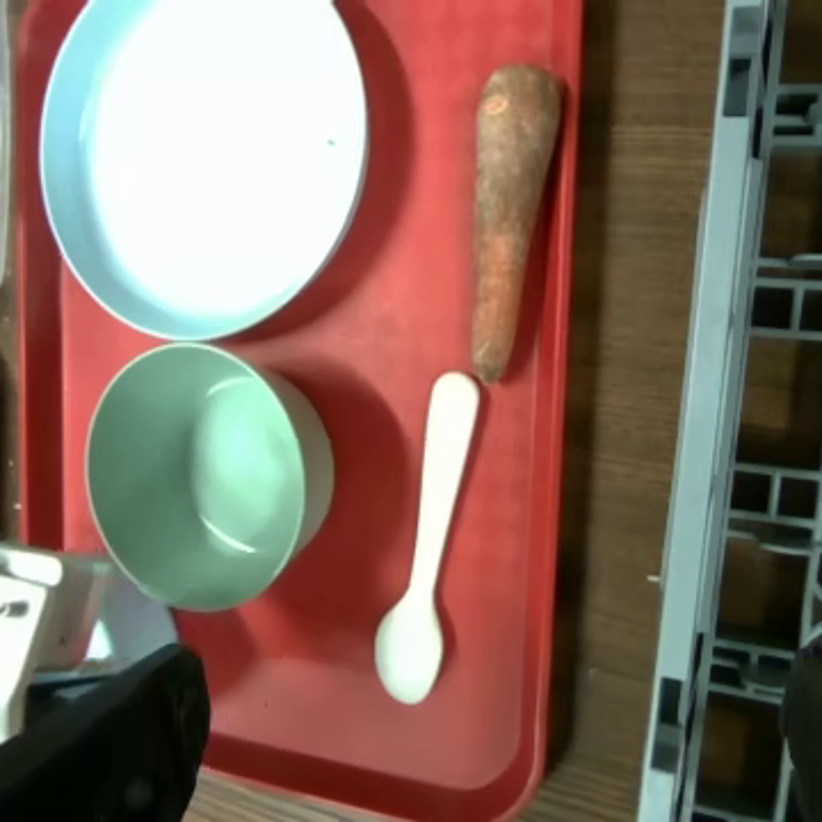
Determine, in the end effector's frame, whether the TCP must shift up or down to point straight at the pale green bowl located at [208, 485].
down
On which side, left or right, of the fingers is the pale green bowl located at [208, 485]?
left
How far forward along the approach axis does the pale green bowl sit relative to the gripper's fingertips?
10.1 inches
